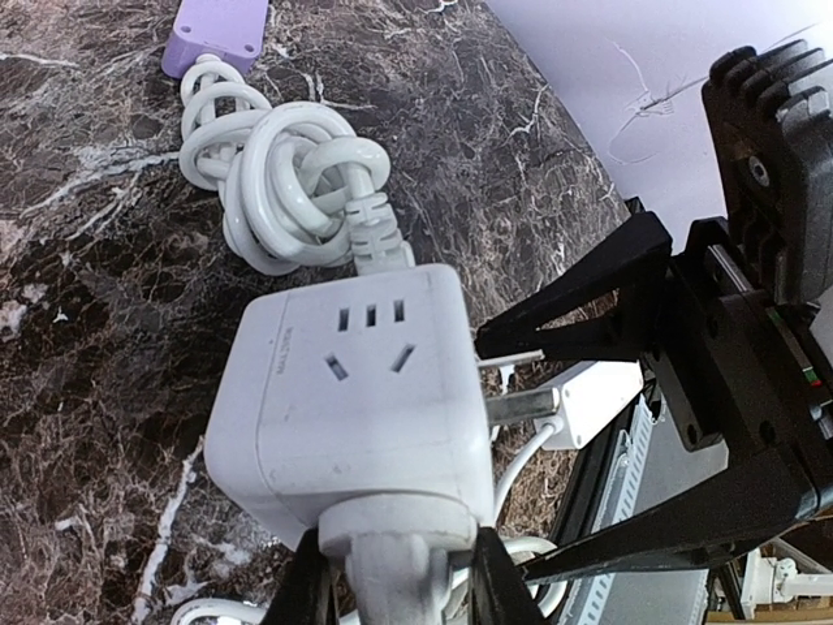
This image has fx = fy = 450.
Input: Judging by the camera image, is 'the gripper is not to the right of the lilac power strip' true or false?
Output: False.
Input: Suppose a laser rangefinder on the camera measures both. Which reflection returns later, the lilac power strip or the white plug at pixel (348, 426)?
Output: The lilac power strip.
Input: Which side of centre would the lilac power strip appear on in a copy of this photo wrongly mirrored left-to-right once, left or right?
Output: Right.
